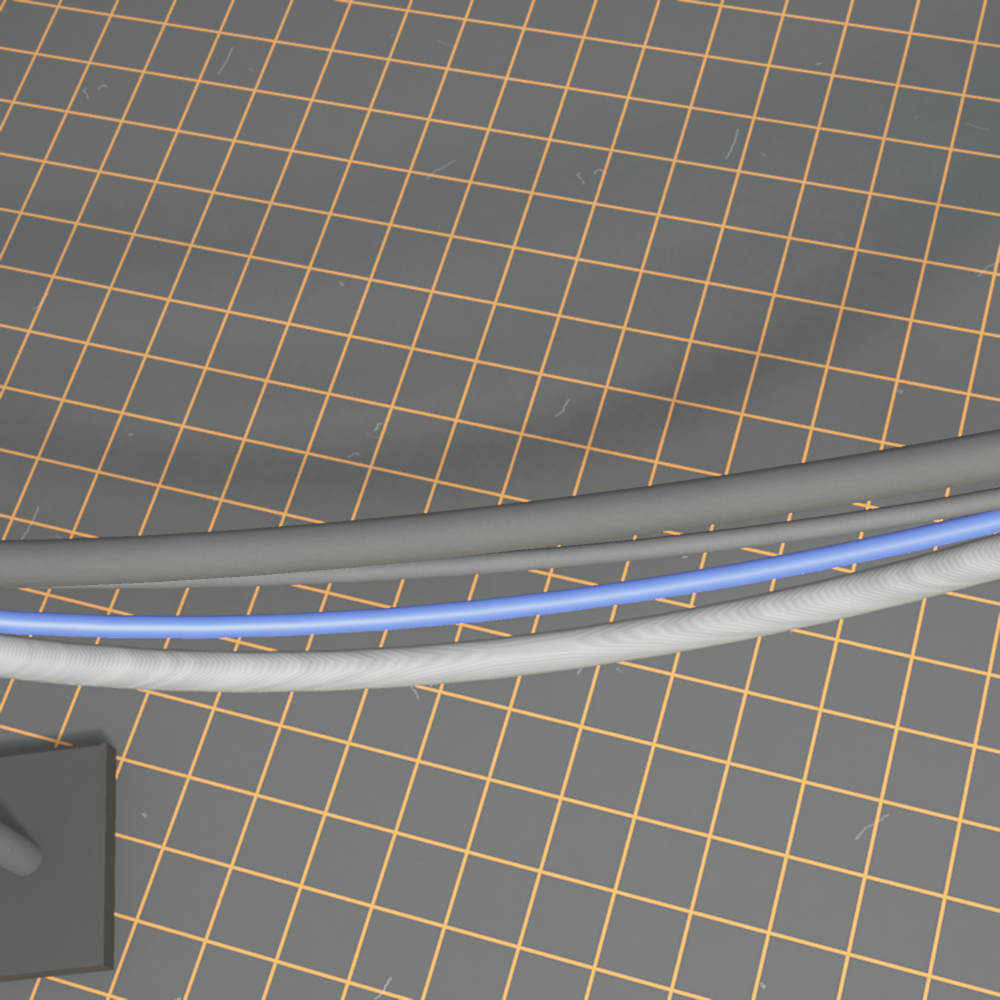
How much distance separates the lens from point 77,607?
0.675 meters

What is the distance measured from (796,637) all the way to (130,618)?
0.932 ft

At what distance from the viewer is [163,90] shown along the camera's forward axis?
0.772 m

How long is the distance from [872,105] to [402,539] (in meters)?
0.411

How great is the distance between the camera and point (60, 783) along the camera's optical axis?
63.1 centimetres

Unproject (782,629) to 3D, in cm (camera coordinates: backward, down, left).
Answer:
(-45.3, 3.3, -7.3)

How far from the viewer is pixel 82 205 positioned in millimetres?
753

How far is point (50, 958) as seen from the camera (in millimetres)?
605

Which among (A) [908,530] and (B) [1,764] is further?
(B) [1,764]

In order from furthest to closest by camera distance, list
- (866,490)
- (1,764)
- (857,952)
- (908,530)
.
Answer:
(1,764), (857,952), (908,530), (866,490)

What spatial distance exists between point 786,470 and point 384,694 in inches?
11.47

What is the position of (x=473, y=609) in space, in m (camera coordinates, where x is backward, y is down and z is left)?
(-0.436, 0.027, 0.007)

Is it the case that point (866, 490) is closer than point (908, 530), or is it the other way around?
point (866, 490)

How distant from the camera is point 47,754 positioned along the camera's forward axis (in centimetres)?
63.6

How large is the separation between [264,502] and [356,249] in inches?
4.60

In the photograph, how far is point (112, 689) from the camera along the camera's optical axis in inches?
25.97

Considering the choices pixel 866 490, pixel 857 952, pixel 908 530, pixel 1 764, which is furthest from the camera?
pixel 1 764

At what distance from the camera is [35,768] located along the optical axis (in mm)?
635

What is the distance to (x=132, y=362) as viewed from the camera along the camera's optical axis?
0.717m

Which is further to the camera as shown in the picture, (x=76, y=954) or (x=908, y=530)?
(x=76, y=954)

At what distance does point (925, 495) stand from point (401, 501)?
7.73 inches

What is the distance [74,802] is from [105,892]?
3.5 centimetres

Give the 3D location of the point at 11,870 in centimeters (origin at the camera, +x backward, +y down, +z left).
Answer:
(-61.2, 12.9, 17.0)
